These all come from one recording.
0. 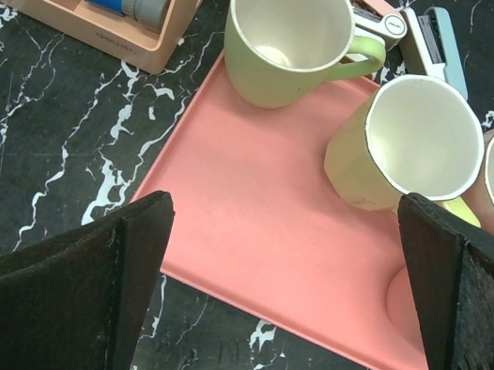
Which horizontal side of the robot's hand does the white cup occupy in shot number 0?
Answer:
right
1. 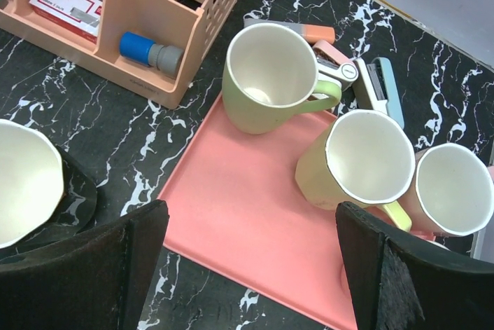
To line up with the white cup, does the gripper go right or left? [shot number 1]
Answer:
left
